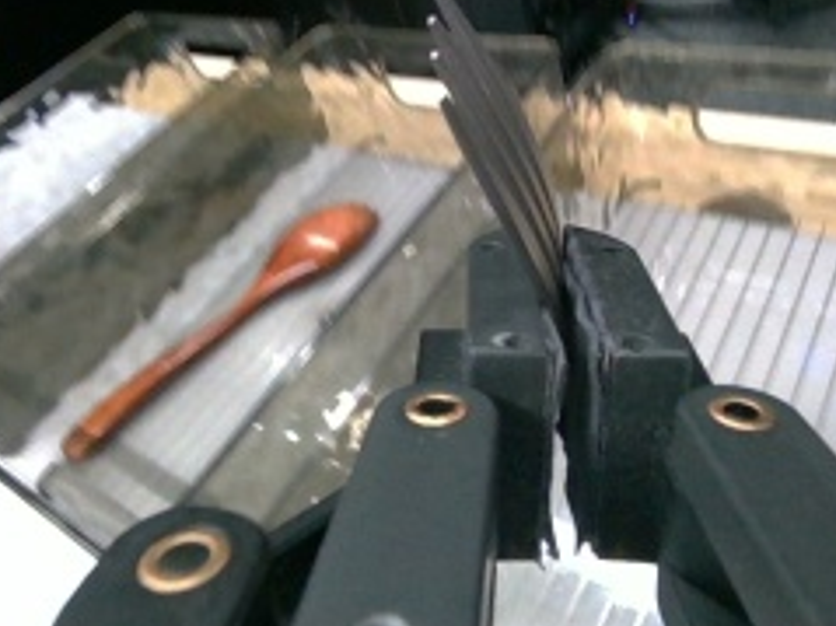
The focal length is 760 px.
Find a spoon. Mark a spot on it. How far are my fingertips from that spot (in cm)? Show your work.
Where the fingertips would meet: at (527, 275), depth: about 11.2 cm
Spoon: at (330, 232), depth: about 38.3 cm
Ahead = object depth - fingertip depth = 38.3 - 11.2 = 27.1 cm
Right of the fingertips: about -7.8 cm
Down from the fingertips: about -0.6 cm
Total distance = sqrt(ahead^2 + right^2 + down^2) = sqrt(27.1^2 + (-7.8)^2 + (-0.6)^2) = 28.2 cm
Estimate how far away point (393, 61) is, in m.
0.40
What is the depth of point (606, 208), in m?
0.35
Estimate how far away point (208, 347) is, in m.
0.36
